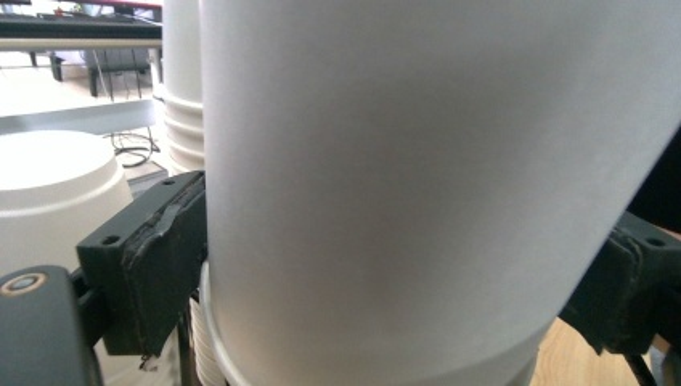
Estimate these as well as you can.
1. What is the Euclidean distance between the white paper cup at pixel (418, 161) and the spot at pixel (630, 248)? I need it in centimeters.
~5.5 cm
2. between the spot at pixel (228, 274) and the white paper cup at pixel (418, 161) which is further from camera
The spot at pixel (228, 274)
3. Say the depth of the spot at pixel (191, 151). I need it in centimeters.
~18.5 cm
4. I'd like the distance from the camera to the spot at pixel (630, 248). I need it in centimeters.
~6.8 cm
5. Determine whether the spot at pixel (190, 89) is located at a distance greater than 23 cm from the camera. True or false?
False
